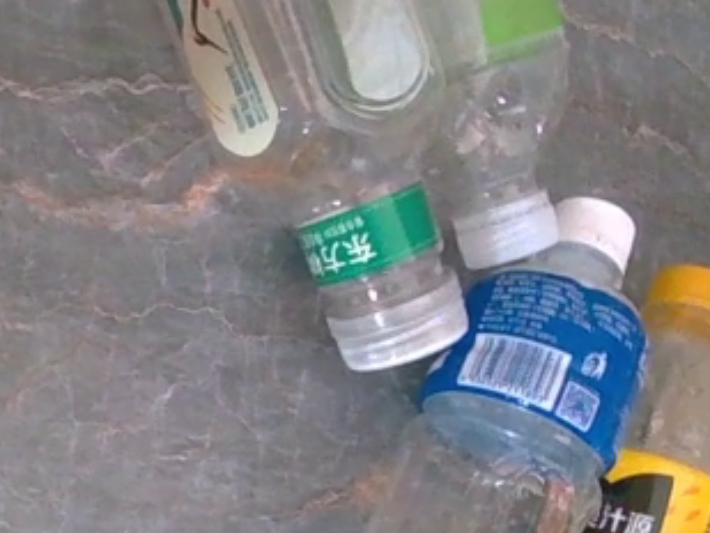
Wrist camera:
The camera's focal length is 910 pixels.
i need the depth for the green-labelled bottle at column 375, row 244
I need it in cm.
approx. 26.1 cm

Is the blue-labelled bottle at column 506, row 460 in excess of 42 cm from the lens? Return a boolean.
false

what is distance of the spot at column 139, row 412 to the camera
I need it in cm.
approx. 25.7 cm

is the spot at column 122, row 361 closer than 10 cm to the camera
Return a boolean.
false

How far off is the blue-labelled bottle at column 506, row 460 from the green-labelled bottle at column 375, row 244 in cm?
approx. 7.4 cm

depth from camera for the spot at column 166, row 414
I need it in cm.
approx. 26.2 cm

Tell me if the spot at column 345, row 309 is nearer to the camera than 11 cm. Return a boolean.
false

Report the depth value at the spot at column 322, row 359. I need it in cm.
approx. 29.9 cm

